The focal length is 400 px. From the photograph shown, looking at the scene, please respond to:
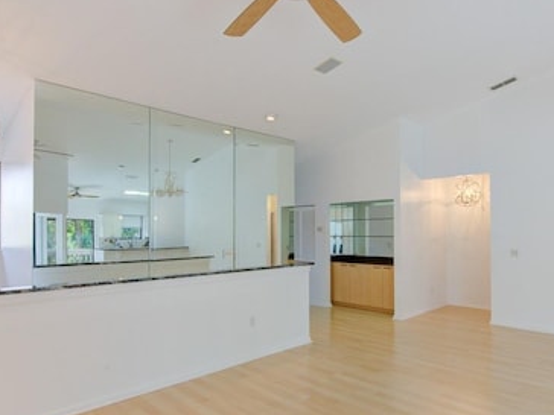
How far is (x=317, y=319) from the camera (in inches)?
251

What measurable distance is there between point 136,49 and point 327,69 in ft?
6.22

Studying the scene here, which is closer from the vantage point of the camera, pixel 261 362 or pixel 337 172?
pixel 261 362

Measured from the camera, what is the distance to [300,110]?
206 inches

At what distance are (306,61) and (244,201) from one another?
225cm

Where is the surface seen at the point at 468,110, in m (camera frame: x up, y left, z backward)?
(1.53, -3.03, -6.16)

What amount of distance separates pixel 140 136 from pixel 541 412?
461 centimetres

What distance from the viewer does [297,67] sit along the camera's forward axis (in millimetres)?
4212

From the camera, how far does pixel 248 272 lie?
15.1 ft

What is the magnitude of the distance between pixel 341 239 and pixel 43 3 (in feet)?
18.6

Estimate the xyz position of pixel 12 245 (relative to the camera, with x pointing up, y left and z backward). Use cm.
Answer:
(-44, 295, -483)

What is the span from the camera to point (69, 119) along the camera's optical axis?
4.17 m

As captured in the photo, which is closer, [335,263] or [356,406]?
[356,406]

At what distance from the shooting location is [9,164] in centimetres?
509

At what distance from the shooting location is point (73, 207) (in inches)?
165

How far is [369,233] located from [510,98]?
122 inches

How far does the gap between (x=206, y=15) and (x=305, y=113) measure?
229 cm

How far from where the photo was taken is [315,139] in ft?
21.1

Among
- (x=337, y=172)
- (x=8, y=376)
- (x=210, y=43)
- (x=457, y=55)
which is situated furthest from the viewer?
(x=337, y=172)

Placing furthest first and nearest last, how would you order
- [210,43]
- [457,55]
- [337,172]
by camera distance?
1. [337,172]
2. [457,55]
3. [210,43]

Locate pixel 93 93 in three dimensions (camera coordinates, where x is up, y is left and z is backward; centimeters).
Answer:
(111, 176, -414)

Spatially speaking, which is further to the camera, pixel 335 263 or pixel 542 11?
pixel 335 263

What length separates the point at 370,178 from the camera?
6.57 metres
